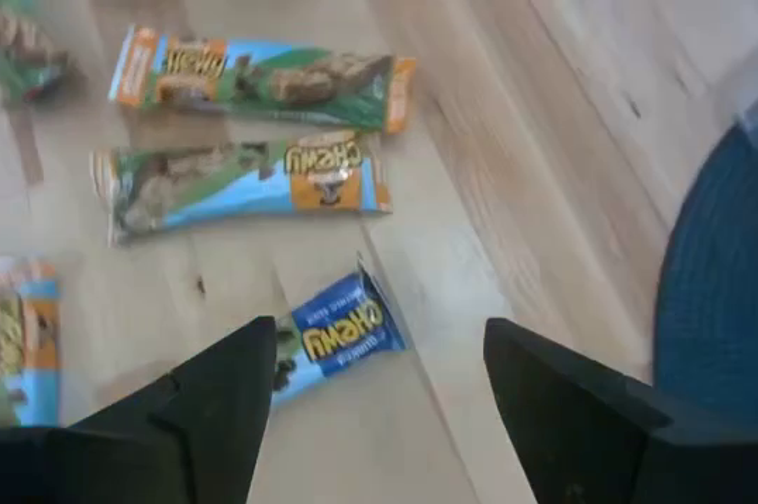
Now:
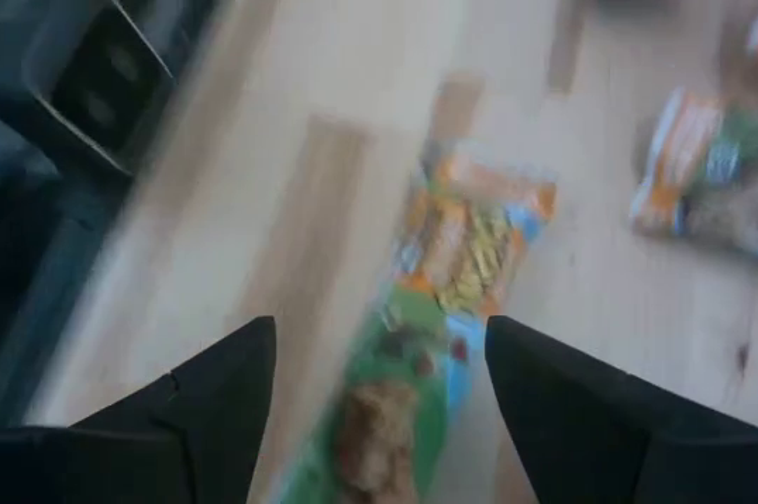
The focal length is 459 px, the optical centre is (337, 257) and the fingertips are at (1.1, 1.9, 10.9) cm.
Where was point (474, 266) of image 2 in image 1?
[7, 341]
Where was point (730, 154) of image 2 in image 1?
[129, 180]
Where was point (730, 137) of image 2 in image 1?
[126, 169]
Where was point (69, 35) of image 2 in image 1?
out of view
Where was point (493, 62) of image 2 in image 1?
out of view
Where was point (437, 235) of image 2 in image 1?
out of view
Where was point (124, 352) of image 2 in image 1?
out of view
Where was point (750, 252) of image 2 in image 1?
[161, 229]
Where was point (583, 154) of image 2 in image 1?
[70, 218]
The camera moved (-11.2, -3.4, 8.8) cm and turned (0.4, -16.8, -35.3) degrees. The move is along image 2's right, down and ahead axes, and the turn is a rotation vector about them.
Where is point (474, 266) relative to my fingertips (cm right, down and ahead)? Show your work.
Match in image 1: (7, 341)
Lens distortion: small
Corrected for the turn = (7, 341) rotated by (-0.4, 16.8, 35.3) degrees = (183, 192)
Parallax in x = 183 - 474 = -291 px
Pixels from centre = 183 - 337 = -154 px
Depth = (focal length × move right - pixels from centre × move ahead) / parallax = (459 × (-11.2) - (-154) × 8.8) / (-291) = (-5140.8 - (-1355.2)) / (-291) = -3785.6 / (-291) = 13.0 cm
Right of the camera = (x - centre x) × depth / focal length = (474 - 337) × 13.0 / 459 = 3.9 cm
Down from the camera = (y - centre y) × depth / focal length = (266 - 257) × 13.0 / 459 = 0.3 cm
Offset = (right, down, depth) - fingertips = (3.9, 0.3, 13.0) - (1.1, 1.9, 10.9) = (2.8, -1.6, 2.1) cm
Between the fingers? no
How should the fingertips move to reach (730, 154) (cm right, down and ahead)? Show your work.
Match in image 1: (129, 180)
Lens distortion: small
Corrected for the turn = (129, 180) rotated by (-0.4, 16.8, 35.3) degrees = (343, 128)
Parallax in x = 343 - 730 = -387 px
Pixels from centre = 343 - 337 = 6 px
Depth = (focal length × move right - pixels from centre × move ahead) / parallax = (459 × (-11.2) - 6 × 8.8) / (-387) = (-5140.8 - 52.8) / (-387) = -5193.6 / (-387) = 13.4 cm
Right of the camera ≈ 11.6 cm
Down from the camera ≈ -3.1 cm
Offset = (right, down, depth) - fingertips = (11.6, -3.1, 13.4) - (1.1, 1.9, 10.9) = (10.5, -5.0, 2.5) cm
Between the fingers? no
